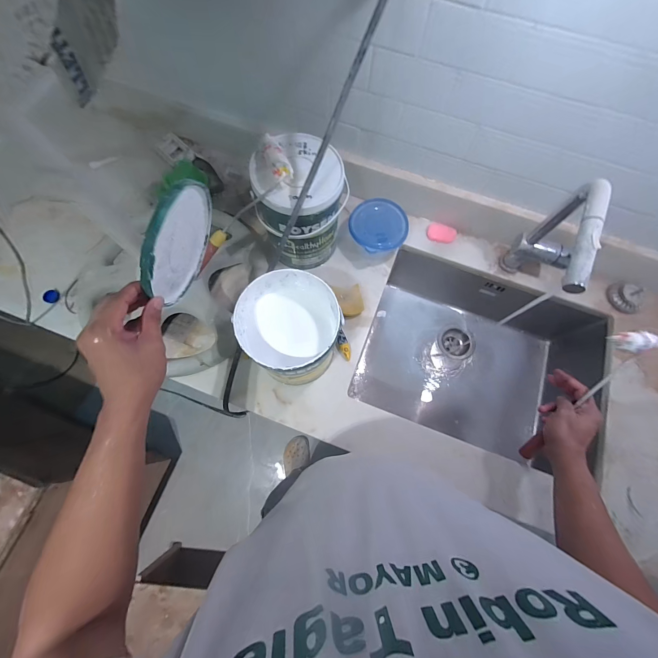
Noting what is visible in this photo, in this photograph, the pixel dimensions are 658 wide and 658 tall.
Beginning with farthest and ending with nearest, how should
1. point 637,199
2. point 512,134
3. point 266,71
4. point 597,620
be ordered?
1. point 637,199
2. point 266,71
3. point 512,134
4. point 597,620

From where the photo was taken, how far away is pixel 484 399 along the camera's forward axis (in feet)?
2.74

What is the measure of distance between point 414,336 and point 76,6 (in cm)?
88.9

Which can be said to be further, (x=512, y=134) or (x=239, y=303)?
(x=512, y=134)

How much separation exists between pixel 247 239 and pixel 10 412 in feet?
3.47

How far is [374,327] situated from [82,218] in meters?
0.82

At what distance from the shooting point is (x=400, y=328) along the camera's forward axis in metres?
0.91

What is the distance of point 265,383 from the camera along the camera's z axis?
64.4 cm

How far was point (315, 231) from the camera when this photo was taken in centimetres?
59.7

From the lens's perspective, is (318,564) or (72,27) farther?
(72,27)

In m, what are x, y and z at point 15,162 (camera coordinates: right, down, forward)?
(-0.693, -0.368, 0.667)

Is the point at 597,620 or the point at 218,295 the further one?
the point at 218,295

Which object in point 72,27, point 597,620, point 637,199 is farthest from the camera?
point 637,199

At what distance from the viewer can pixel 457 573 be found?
0.805ft

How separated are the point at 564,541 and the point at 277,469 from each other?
1.10 metres

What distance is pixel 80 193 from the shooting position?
77.1 cm

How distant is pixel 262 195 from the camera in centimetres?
52.9

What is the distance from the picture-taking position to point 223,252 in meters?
0.67

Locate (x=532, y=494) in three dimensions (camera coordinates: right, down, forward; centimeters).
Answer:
(39.9, 32.4, 59.3)

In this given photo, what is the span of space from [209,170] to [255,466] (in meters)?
1.16

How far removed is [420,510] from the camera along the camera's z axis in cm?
32.6

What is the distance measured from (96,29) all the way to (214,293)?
435mm

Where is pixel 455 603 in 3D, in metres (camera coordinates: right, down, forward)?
(0.092, 0.201, 0.221)
